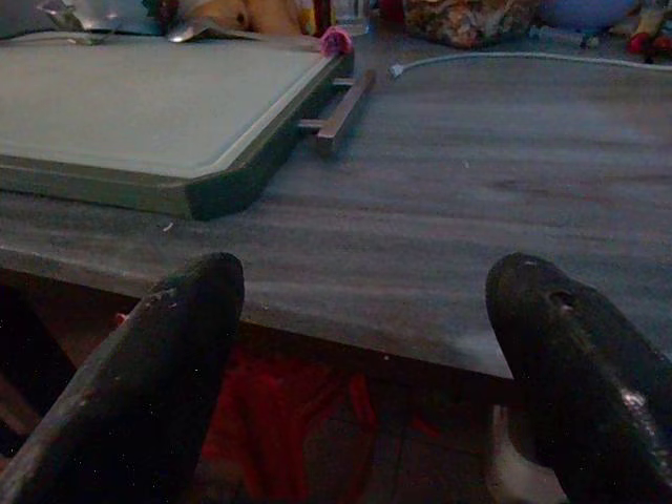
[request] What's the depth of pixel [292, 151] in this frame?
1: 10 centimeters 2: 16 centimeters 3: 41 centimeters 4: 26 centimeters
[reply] 4
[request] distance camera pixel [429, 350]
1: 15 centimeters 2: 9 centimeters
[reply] 1
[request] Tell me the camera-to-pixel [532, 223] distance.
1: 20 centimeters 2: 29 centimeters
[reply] 1
